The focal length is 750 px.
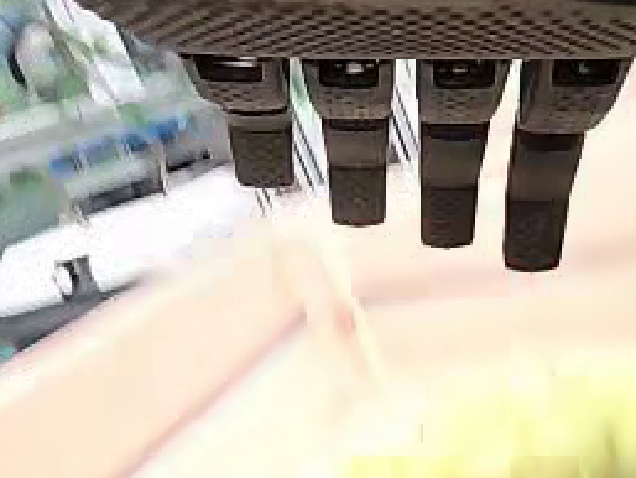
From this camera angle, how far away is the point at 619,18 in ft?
0.240

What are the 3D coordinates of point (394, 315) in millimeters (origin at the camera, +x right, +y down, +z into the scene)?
(46, 46, 446)

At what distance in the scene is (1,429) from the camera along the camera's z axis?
291mm

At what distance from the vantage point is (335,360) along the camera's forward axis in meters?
0.443

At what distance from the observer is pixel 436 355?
427 mm

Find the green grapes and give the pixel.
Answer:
(550, 464)

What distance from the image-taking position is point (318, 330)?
45.1 cm

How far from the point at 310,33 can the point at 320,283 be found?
0.382 metres

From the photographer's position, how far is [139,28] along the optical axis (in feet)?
0.266

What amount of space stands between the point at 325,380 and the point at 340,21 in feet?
1.196

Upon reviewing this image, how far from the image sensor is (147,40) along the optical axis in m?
0.086

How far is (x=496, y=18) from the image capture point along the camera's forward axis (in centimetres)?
7.6

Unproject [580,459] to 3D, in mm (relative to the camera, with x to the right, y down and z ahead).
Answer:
(91, 76, 248)
